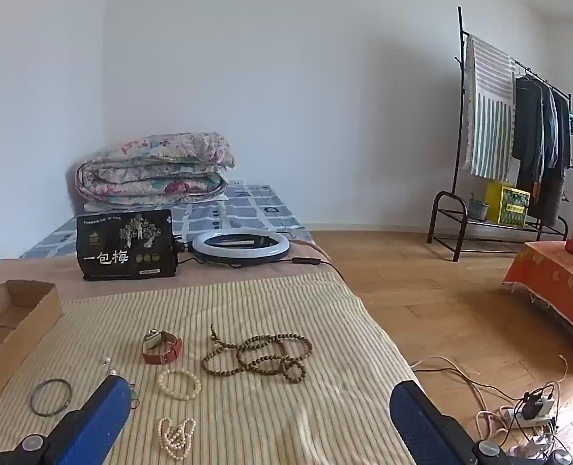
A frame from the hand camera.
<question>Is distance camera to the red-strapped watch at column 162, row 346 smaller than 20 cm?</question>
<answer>no</answer>
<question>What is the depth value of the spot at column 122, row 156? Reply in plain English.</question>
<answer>Relative to the camera, the spot at column 122, row 156 sits at a depth of 122.8 cm.</answer>
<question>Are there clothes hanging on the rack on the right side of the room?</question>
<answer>Yes, there are clothes hanging on the rack.</answer>
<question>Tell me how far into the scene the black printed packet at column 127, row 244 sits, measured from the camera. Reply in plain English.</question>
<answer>The camera is separated from the black printed packet at column 127, row 244 by 63.0 cm.</answer>
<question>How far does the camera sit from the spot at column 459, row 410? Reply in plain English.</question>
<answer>The spot at column 459, row 410 has a depth from the camera of 67.6 cm.</answer>
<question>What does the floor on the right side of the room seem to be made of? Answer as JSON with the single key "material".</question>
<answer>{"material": "wood"}</answer>
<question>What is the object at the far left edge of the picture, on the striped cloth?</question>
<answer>It is an open brown cardboard box.</answer>
